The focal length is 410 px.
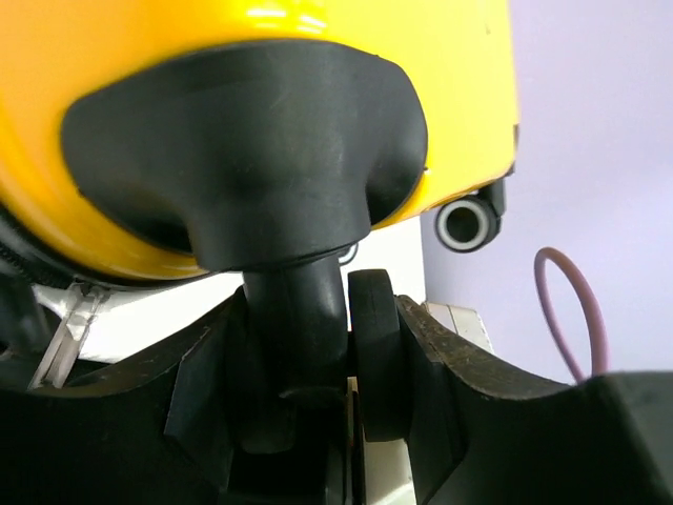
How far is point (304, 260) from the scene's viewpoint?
0.318ft

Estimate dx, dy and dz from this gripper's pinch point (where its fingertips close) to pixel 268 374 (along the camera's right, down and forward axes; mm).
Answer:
(-13, 14, -41)

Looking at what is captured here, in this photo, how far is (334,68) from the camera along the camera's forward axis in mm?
88

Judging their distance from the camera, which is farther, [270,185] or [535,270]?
[535,270]

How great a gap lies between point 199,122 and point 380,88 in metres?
0.043

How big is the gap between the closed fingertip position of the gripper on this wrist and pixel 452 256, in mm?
674

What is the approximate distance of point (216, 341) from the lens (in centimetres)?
10.4

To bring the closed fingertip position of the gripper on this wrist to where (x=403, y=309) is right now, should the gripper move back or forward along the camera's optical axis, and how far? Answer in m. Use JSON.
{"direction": "back", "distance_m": 0.026}

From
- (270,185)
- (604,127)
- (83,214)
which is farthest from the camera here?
(604,127)

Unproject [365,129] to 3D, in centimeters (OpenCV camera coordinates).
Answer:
(0.6, -3.0, 9.7)

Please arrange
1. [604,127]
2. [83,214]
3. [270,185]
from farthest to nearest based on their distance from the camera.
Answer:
[604,127] → [83,214] → [270,185]

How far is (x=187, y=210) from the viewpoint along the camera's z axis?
9.5 cm

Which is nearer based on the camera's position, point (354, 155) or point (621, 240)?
point (354, 155)

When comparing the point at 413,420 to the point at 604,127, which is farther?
the point at 604,127

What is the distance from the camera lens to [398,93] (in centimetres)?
10.2

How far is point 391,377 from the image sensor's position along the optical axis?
0.109m

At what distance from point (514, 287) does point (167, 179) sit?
2.419 feet

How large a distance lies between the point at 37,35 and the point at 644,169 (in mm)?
746

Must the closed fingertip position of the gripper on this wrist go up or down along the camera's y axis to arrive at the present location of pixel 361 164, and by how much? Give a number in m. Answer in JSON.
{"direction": "up", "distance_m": 0.039}

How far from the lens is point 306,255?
9.4 cm

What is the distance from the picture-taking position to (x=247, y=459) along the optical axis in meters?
0.129

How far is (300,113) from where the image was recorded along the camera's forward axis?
0.086m

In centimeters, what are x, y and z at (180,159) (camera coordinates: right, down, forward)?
(-3.5, -2.2, 8.9)

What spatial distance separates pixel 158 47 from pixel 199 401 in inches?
2.94

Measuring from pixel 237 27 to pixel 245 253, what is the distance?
0.149 ft

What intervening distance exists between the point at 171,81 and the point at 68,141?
0.122 ft

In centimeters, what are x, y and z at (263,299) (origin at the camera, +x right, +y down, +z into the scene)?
(-1.9, 1.0, 10.3)
